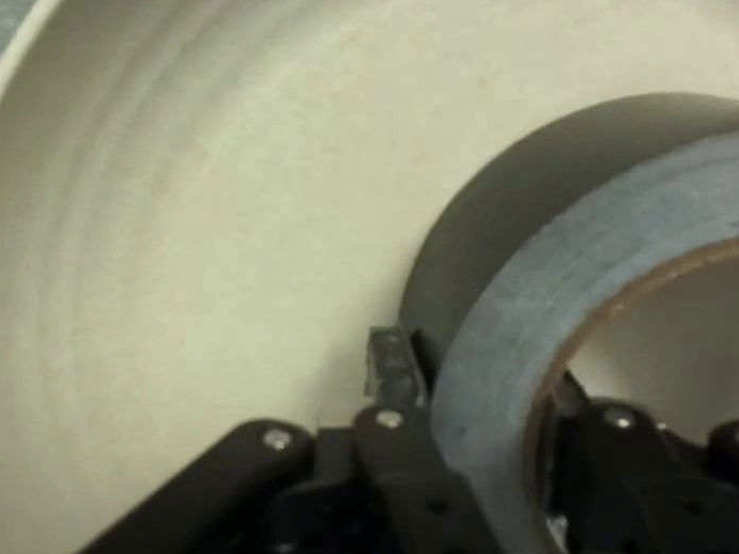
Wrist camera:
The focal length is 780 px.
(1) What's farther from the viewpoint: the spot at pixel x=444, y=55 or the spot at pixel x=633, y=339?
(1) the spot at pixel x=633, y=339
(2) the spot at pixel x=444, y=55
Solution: 1
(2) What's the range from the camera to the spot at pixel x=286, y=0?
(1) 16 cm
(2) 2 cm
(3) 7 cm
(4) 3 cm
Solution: 1
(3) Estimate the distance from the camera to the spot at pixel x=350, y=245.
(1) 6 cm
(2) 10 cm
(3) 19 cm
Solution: 3
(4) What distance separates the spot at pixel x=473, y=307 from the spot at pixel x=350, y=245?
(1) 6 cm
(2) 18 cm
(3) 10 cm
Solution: 1
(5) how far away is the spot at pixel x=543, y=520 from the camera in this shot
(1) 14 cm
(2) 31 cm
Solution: 1
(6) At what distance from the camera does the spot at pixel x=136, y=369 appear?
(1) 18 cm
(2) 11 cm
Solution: 1
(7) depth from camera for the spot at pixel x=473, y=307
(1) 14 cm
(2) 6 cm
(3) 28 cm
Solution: 1
